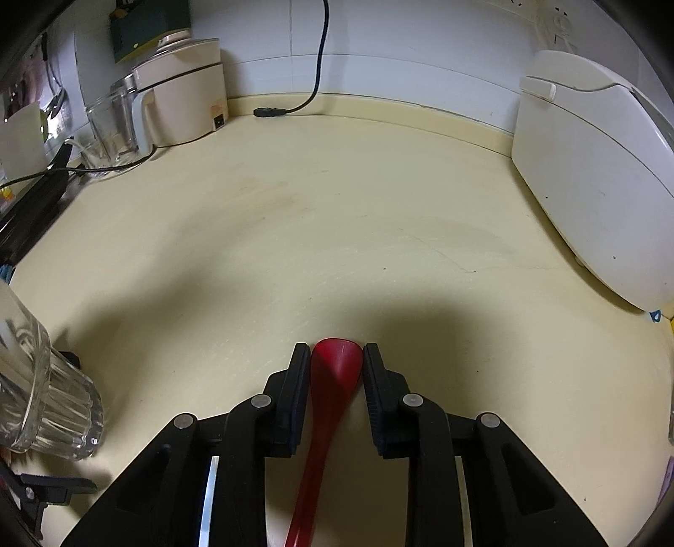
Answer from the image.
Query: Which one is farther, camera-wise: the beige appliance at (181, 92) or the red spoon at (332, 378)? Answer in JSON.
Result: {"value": "beige appliance"}
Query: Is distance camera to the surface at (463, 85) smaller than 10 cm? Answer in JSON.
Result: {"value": false}
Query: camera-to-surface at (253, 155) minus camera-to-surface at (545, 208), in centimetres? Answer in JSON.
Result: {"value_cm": 9.9}
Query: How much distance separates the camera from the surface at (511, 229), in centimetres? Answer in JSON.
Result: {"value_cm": 19.9}
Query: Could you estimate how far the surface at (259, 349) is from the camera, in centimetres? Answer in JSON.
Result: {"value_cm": 13.1}
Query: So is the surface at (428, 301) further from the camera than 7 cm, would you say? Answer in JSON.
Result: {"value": true}
